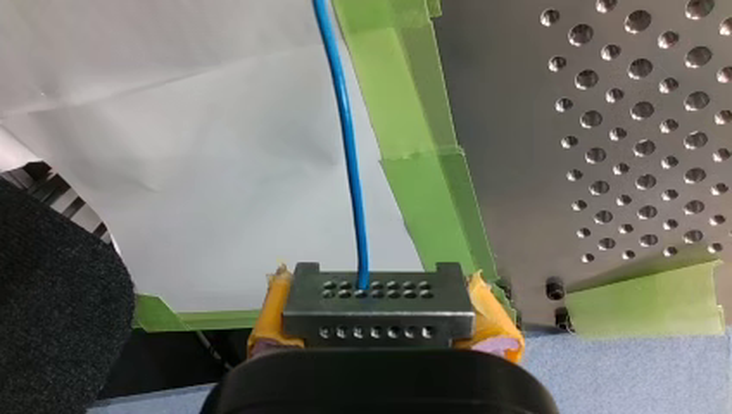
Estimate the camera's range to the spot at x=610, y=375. About 353 millimetres.
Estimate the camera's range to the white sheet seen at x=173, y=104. About 289 millimetres.
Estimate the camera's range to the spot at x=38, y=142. About 357 millimetres.
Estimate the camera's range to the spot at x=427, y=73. About 229 millimetres.
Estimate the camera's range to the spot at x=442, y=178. About 269 millimetres.
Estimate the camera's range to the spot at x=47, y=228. About 395 millimetres.
